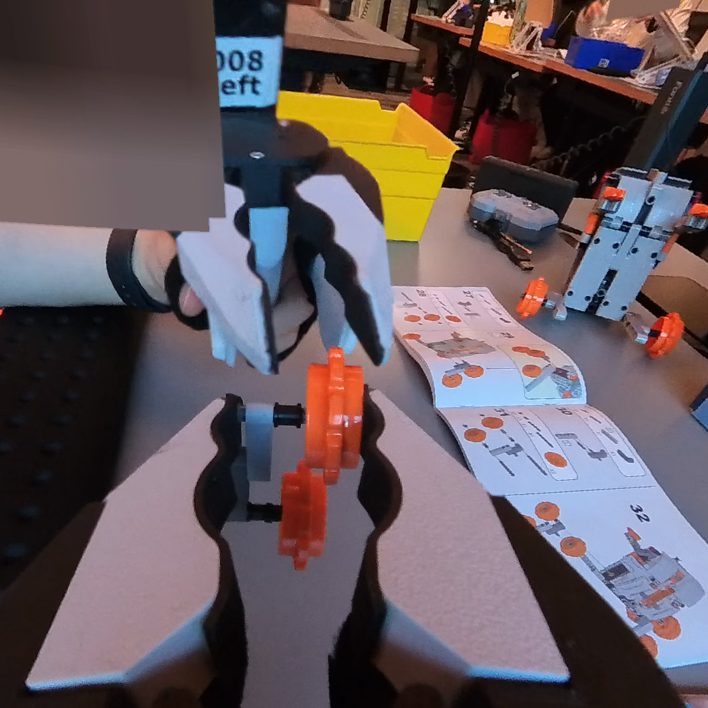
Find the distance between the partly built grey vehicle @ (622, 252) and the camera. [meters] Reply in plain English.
Measured from the camera, the partly built grey vehicle @ (622, 252) is 0.471 metres away.

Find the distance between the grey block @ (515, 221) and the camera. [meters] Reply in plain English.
Measured from the camera, the grey block @ (515, 221) is 0.634 metres away.

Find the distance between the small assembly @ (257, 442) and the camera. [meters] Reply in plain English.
Measured from the camera, the small assembly @ (257, 442) is 0.134 metres away.

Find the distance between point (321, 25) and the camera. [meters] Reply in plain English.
Measured from the camera, point (321, 25) is 1.893 metres away.

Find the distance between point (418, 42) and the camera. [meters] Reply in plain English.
Measured from the camera, point (418, 42) is 4.944 metres away.

